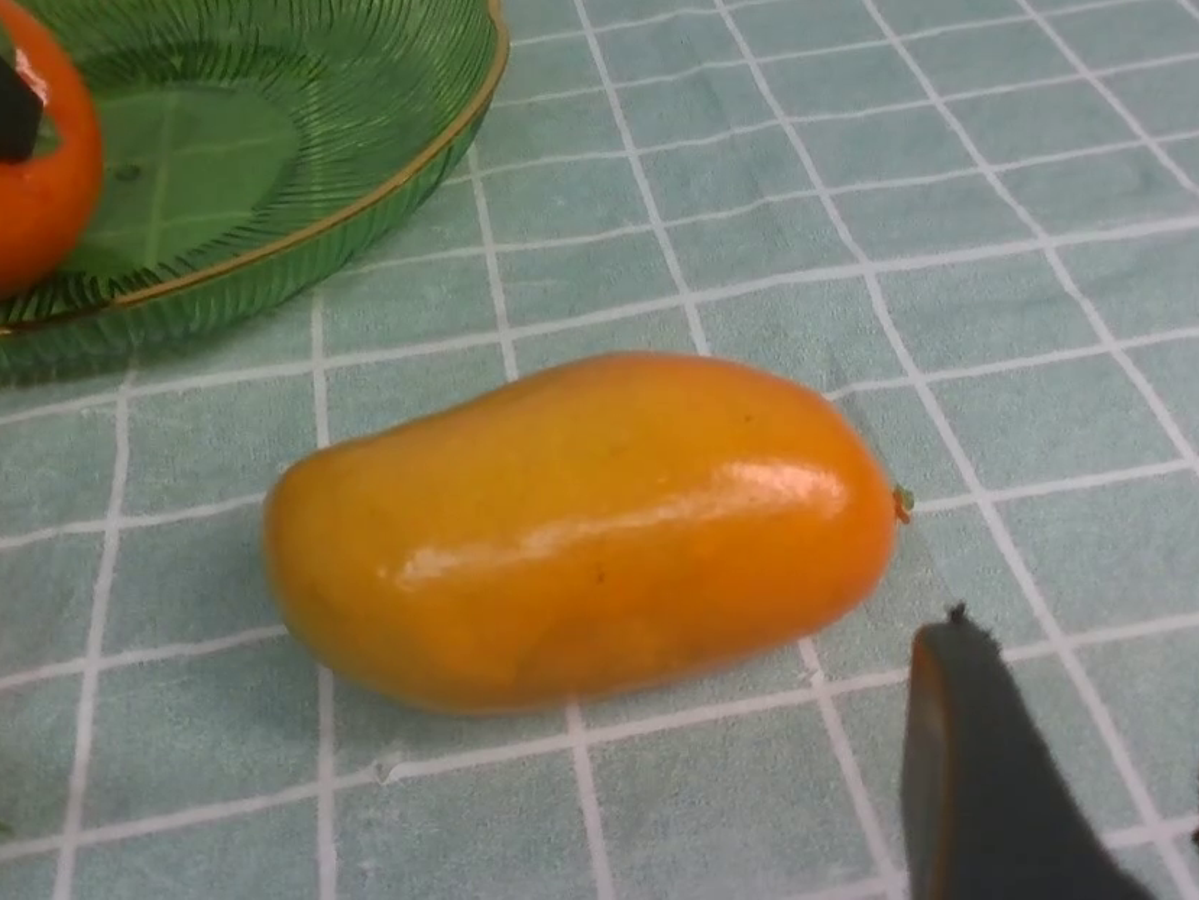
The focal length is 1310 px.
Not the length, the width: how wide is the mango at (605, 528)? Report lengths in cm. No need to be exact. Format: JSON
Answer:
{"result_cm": 6}
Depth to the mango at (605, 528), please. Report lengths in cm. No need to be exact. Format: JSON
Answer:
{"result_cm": 23}
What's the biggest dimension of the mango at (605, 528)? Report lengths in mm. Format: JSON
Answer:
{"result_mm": 112}
